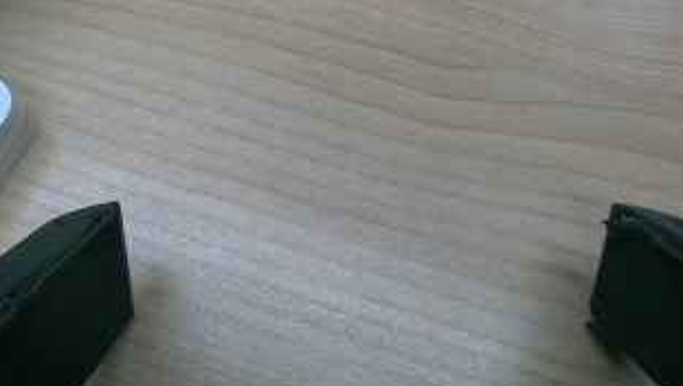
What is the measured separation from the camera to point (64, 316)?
0.209 ft

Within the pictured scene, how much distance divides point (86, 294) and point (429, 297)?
6.3 cm

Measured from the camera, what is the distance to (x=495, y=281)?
0.327ft

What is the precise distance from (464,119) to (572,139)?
0.026 metres

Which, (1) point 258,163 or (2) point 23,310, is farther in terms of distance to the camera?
(1) point 258,163

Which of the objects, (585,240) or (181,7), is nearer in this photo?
(585,240)

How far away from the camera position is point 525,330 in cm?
9.6

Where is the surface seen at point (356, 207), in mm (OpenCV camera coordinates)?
(3, 3, 106)

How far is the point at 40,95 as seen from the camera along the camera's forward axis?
4.54 inches

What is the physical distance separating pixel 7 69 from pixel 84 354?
0.090 metres

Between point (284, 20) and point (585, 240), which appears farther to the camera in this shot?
point (284, 20)

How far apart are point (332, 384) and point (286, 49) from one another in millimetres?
83

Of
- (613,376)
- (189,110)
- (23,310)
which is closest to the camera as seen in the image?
(23,310)

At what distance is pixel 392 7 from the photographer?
13.3 cm

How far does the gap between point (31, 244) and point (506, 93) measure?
0.107 m

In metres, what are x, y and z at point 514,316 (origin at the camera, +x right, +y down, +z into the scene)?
(0.034, 0.025, 0.097)

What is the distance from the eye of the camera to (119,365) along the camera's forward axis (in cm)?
8.9

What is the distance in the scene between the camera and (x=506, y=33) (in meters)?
0.130

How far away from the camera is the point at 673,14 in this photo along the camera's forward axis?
13.5 cm

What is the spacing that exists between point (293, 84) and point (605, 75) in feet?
0.261

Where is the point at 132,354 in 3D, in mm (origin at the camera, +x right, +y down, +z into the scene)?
(-40, 31, 90)

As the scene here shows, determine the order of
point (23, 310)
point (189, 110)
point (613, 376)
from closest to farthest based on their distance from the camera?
point (23, 310) < point (613, 376) < point (189, 110)

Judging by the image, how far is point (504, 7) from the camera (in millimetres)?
134
